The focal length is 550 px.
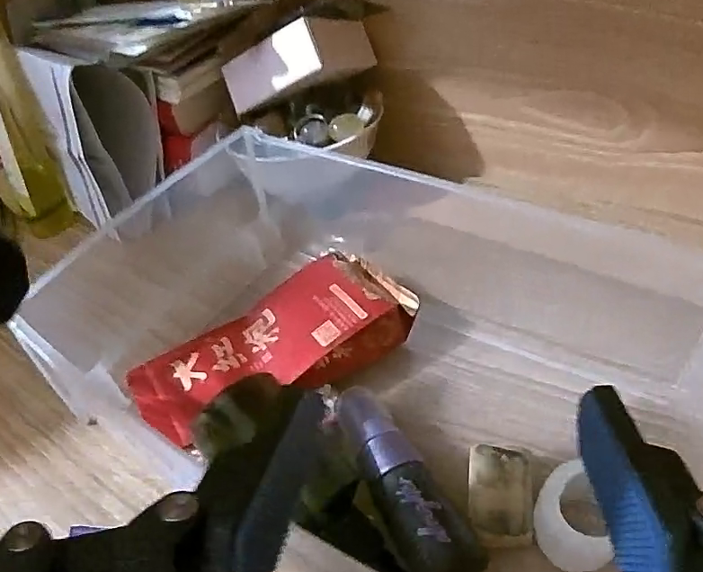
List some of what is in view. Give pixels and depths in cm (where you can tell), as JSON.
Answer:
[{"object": "red packet", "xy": [273, 357], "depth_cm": 24.5}, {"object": "white ring", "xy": [572, 539]}, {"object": "small clear case", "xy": [497, 492]}, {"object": "dark purple bottle", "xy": [413, 502], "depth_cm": 17.9}]

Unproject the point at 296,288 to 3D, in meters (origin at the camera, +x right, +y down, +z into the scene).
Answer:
(-0.027, 0.001, 0.266)

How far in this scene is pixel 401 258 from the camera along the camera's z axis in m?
0.280

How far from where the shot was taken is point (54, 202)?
386 mm

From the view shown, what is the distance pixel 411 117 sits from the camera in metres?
0.373

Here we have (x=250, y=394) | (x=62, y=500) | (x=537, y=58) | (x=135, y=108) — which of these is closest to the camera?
(x=250, y=394)

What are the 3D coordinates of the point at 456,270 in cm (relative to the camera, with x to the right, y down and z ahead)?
(5.0, -0.8, 26.3)

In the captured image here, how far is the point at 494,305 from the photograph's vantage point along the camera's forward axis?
26.4cm

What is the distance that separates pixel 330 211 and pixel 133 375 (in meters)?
0.130

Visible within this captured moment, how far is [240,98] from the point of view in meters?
0.333

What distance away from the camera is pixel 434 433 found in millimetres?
232

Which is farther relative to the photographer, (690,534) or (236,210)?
(236,210)

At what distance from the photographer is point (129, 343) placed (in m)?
0.261

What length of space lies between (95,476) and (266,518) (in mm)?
193

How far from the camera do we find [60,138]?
333mm

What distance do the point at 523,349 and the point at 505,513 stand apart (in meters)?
0.094

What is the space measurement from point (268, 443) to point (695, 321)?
18.8 centimetres

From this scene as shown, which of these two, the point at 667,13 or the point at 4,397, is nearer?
the point at 667,13
